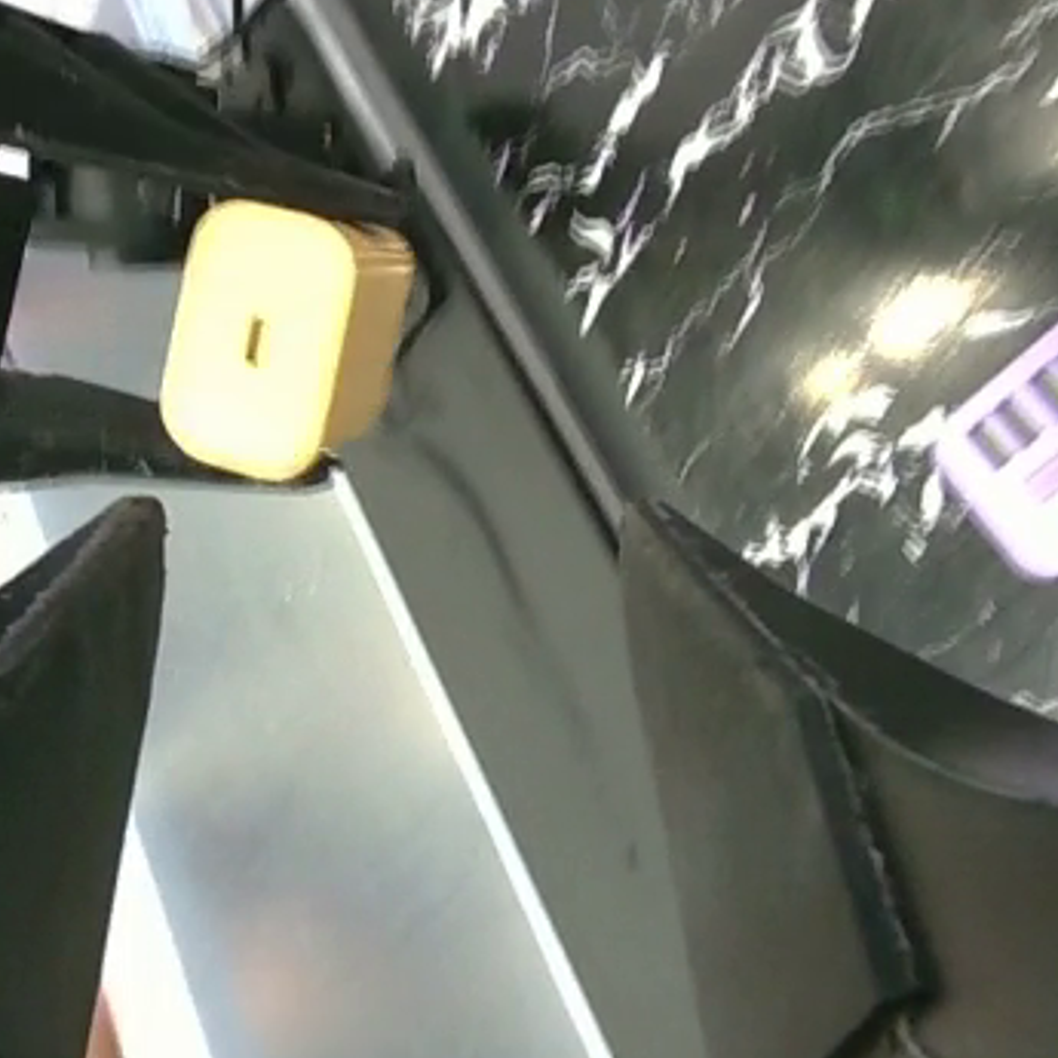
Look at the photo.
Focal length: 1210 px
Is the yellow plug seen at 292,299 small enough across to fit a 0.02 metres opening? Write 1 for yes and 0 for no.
0
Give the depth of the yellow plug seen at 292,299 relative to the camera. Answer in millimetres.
191
